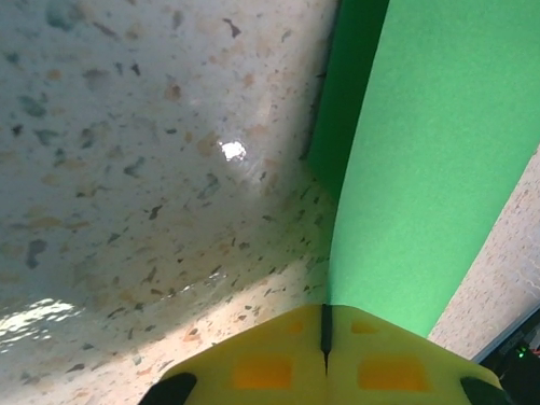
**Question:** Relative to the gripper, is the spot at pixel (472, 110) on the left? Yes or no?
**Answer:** No

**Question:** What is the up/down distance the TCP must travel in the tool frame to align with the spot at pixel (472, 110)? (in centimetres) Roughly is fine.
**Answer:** Up by 4 centimetres

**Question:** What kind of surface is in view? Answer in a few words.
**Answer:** A shiny, speckled, pale surface

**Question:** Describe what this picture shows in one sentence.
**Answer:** A yellow gripper with its fingers together is next to a green object with flat sides on a glossy, speckled surface.

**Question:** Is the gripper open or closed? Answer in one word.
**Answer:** Closed

